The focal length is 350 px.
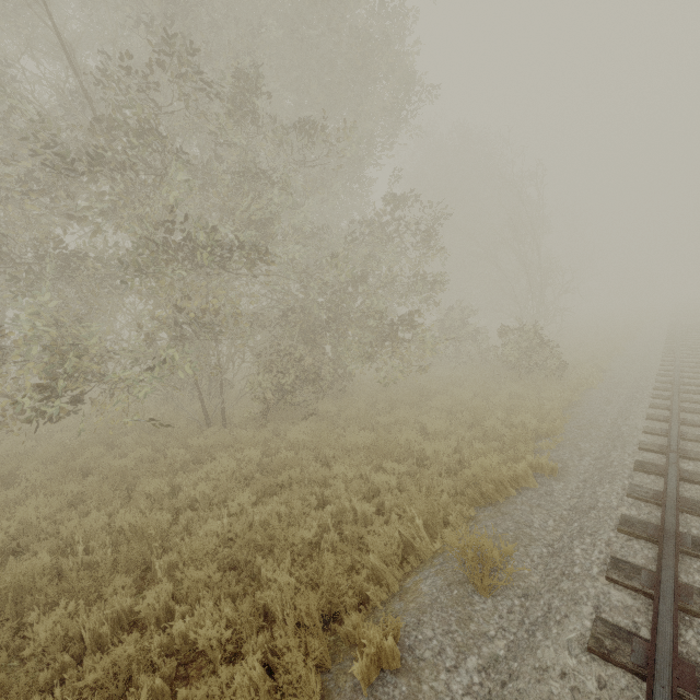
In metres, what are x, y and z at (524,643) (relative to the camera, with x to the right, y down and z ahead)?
(1.59, 2.68, 3.20)

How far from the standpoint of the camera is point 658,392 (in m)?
9.94

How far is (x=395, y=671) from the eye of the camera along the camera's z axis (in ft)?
10.1

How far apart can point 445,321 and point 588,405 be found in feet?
25.3

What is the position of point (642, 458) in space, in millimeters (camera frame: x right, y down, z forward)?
(5218, 1941, 6242)

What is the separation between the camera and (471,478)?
5.96 metres

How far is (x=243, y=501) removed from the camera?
6082 millimetres

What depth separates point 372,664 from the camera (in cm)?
303

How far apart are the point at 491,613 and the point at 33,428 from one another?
13.4 metres

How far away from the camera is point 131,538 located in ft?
17.3

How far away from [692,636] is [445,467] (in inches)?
178

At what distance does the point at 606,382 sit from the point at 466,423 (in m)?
5.95

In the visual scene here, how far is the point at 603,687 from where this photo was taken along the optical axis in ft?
8.98

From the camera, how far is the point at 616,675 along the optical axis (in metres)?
2.82

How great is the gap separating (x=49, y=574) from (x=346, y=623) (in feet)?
13.5

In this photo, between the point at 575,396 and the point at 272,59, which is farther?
the point at 272,59

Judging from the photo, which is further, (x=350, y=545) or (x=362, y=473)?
(x=362, y=473)

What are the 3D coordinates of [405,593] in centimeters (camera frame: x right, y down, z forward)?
(66, 290, 417)

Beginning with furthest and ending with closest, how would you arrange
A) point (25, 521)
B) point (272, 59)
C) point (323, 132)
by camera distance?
point (272, 59) > point (323, 132) > point (25, 521)

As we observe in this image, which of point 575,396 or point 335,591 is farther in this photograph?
point 575,396

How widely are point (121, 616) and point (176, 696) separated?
1.27 metres

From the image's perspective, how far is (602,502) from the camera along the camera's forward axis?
5.09m

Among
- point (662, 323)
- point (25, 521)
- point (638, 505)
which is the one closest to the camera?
point (638, 505)
